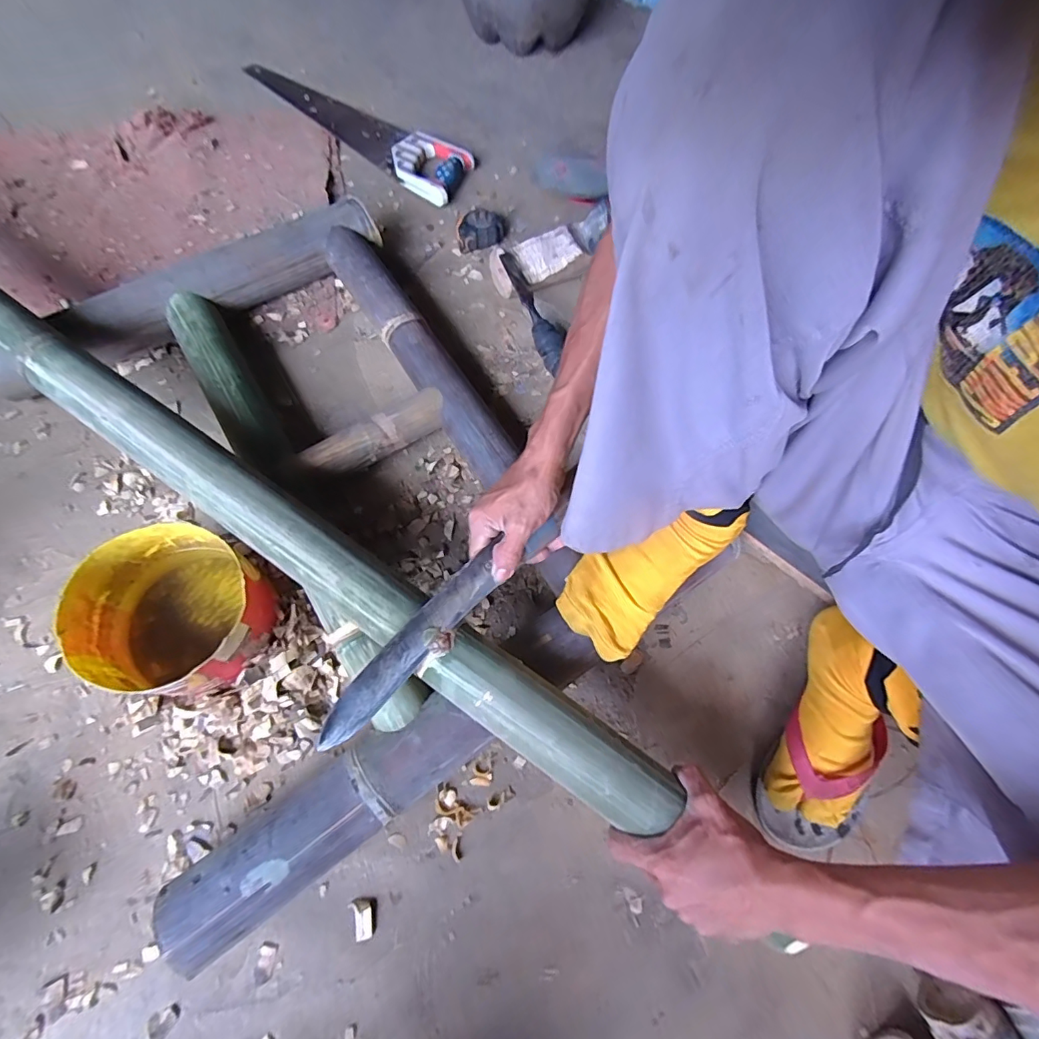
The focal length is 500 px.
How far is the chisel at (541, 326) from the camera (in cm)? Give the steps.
Edge pixels: (502, 251), (559, 365)
Real span ≈ 17.4 cm
Apparent span = √((559 − 502)² + (365 − 251)²) = 127 px
Distance from the camera = focal length × real span ÷ apparent span = 500 × 17.4 ÷ 127 = 68.5 cm
